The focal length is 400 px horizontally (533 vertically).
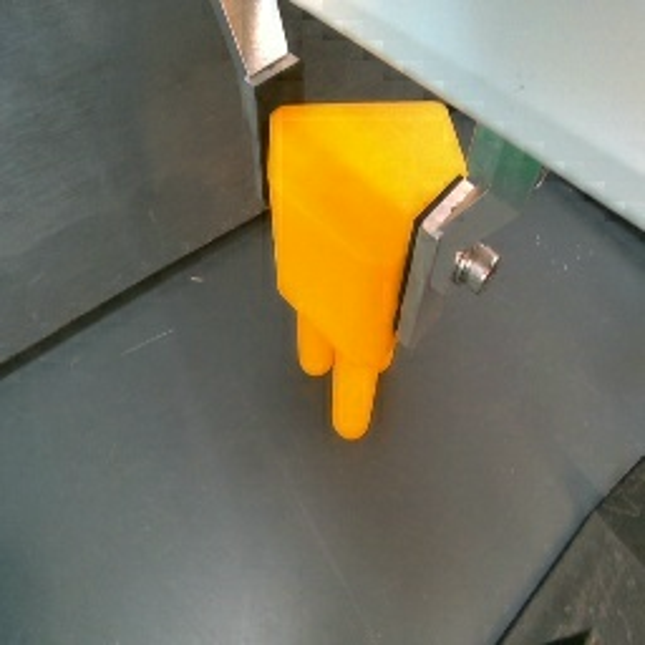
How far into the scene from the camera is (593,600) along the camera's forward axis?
0.497 feet

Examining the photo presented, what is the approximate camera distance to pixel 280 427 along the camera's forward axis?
19.3 centimetres

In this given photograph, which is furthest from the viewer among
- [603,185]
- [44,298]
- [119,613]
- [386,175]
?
[44,298]

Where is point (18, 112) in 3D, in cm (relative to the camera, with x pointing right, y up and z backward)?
(-14.9, 8.0, -19.6)

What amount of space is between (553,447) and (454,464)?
0.161 feet

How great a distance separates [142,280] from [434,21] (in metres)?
0.200

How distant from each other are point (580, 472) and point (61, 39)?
30.1cm

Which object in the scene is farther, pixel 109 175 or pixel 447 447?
pixel 109 175

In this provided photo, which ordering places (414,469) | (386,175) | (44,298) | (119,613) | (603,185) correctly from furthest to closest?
(44,298) > (414,469) > (119,613) > (386,175) > (603,185)

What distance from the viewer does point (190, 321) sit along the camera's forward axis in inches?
8.79

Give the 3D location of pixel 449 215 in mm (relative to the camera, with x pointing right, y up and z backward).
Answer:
(34, 21, -98)

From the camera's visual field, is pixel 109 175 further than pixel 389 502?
Yes

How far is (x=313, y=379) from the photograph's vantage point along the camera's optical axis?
0.675 feet

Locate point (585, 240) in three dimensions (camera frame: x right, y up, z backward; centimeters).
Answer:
(17.4, 4.1, -25.2)

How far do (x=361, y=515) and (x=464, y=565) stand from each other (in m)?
0.045

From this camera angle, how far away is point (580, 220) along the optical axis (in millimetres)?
260

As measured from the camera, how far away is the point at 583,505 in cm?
17.4

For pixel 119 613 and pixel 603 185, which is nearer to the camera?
pixel 603 185

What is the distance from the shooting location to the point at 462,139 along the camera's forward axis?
30.2cm

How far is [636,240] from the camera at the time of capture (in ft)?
0.823

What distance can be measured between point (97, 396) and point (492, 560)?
0.196m

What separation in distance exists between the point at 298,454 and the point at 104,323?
4.98 inches

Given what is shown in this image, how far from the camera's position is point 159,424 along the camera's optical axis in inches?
7.65
